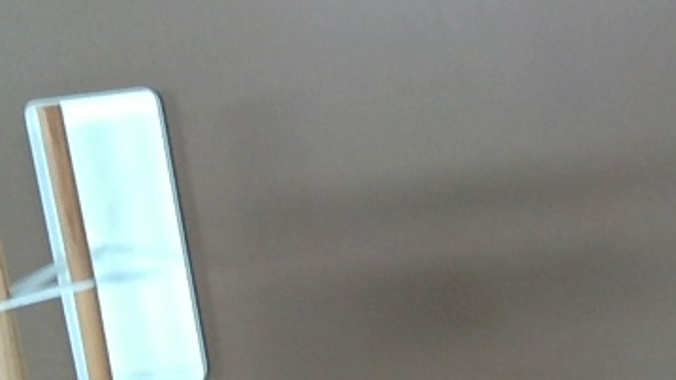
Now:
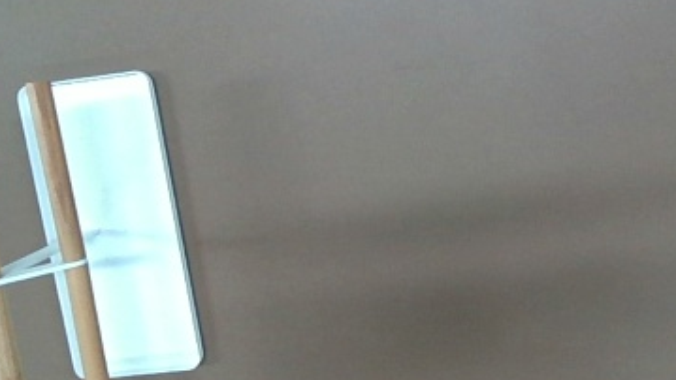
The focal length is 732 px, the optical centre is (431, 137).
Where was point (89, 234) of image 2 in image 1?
[96, 252]
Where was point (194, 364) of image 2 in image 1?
[199, 379]
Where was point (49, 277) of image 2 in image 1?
[58, 299]
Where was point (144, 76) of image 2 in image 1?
[152, 93]
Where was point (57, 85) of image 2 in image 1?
[65, 103]
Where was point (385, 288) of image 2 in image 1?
[389, 307]
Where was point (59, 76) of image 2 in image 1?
[66, 92]
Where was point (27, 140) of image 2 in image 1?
[34, 155]
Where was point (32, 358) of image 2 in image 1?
[38, 371]
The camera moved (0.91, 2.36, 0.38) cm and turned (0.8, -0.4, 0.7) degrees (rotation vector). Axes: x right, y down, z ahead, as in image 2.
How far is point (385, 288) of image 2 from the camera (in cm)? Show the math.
Match in image 1: (389, 307)
Lens distortion: small
Corrected for the turn = (389, 307) rotated by (-0.8, 0.4, -0.7) degrees = (396, 318)
Shift in y = 318 - 288 = 30 px
Pixels from centre = 318 - 137 = 181 px
Depth = (focal length * move down - pixels from centre * move ahead) / shift = (732 * 2.36 - 181 * 0.38) / 30 = (1727.52 - 68.78) / 30 = 1658.74 / 30 = 55.3 cm
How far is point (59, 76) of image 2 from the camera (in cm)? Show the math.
Match in image 1: (66, 92)
Lens distortion: small
Corrected for the turn = (66, 92) rotated by (-0.8, 0.4, -0.7) degrees = (72, 107)
Shift in y = 107 - 76 = 31 px
Pixels from centre = 107 - 137 = -30 px
Depth = (focal length * move down - pixels from centre * move ahead) / shift = (732 * 2.36 - (-30) * 0.38) / 31 = (1727.52 - (-11.4)) / 31 = 1738.92 / 31 = 56.1 cm
